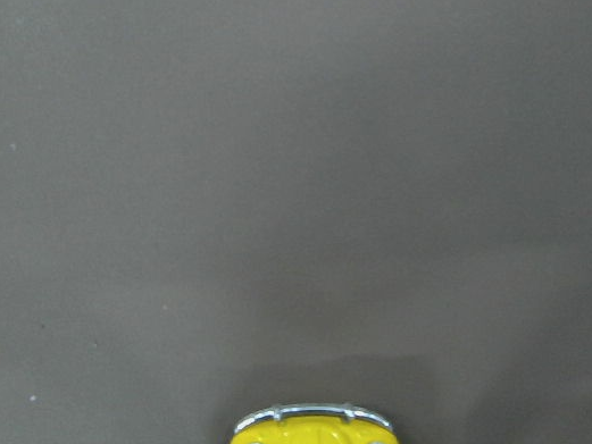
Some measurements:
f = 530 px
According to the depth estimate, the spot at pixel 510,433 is 16.0cm from the camera.
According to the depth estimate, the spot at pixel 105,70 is 14.4cm from the camera.
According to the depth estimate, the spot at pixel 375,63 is 14.7cm from the camera.
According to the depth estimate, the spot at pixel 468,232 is 15.3cm from the camera.
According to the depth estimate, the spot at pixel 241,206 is 14.9cm from the camera.
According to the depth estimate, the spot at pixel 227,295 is 15.2cm from the camera.
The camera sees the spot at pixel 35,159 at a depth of 14.5cm.
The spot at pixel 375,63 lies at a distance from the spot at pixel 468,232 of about 5.5cm.
